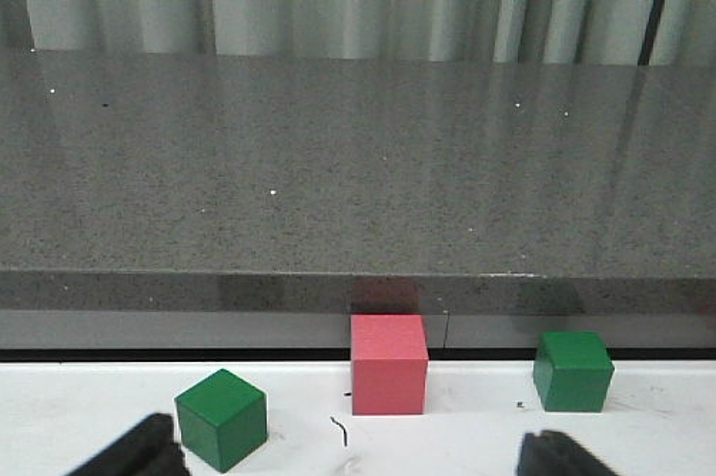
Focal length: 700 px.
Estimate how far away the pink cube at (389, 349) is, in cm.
57.3
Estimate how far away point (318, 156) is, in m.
0.774
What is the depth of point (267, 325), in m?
0.612
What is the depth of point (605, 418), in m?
0.582
